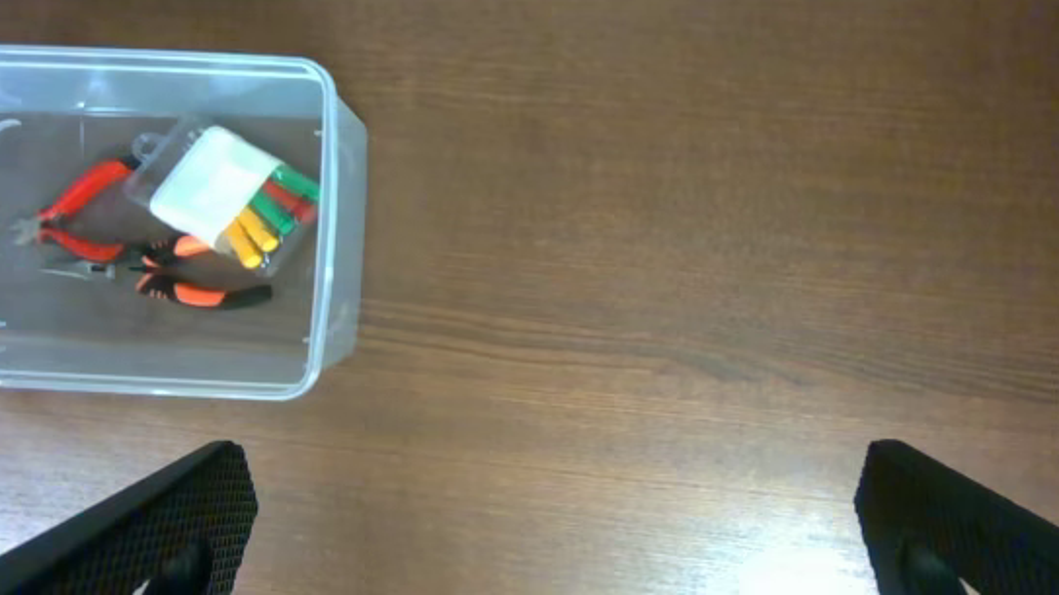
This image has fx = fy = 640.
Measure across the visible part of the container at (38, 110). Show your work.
True span ≈ 18.8 cm
Edge pixels: (137, 392), (149, 51)
Span in the image = sqrt((149 - 137)^2 + (392 - 51)^2) = 341 px
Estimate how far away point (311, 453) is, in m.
0.434
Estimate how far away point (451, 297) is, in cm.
43.5
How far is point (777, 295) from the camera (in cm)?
42.8
